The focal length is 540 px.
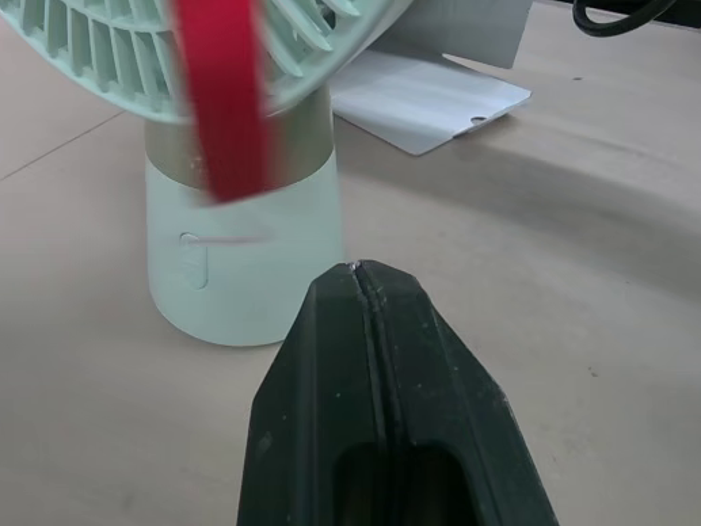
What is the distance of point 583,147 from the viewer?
34.5cm

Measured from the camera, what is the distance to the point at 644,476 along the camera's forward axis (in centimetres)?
17.0

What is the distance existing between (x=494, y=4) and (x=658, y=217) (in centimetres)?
20.7

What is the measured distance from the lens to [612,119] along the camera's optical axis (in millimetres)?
381

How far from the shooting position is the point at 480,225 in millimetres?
268

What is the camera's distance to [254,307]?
0.19 meters

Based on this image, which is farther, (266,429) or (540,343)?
(540,343)

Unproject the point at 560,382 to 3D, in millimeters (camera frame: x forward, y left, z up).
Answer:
(196, -76, -43)

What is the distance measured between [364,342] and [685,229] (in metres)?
0.28

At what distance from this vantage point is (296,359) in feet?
0.23

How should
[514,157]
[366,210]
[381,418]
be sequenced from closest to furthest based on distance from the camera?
[381,418], [366,210], [514,157]

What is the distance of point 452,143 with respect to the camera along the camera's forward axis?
33.1cm

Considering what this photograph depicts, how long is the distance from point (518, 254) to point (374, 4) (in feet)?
0.59

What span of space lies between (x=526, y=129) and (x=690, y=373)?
0.20 meters

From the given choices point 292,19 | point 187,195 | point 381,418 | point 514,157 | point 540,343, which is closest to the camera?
point 381,418

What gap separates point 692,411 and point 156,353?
19.0 centimetres

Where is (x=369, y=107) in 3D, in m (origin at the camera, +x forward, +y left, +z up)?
(0.353, -0.013, 0.103)

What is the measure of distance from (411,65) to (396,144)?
122mm

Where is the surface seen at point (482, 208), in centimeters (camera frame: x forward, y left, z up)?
(28.0, -6.8, 2.9)

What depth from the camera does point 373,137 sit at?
328mm

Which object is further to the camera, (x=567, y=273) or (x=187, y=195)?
(x=567, y=273)

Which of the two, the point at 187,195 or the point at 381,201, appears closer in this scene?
the point at 187,195

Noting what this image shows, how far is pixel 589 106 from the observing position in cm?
39.6
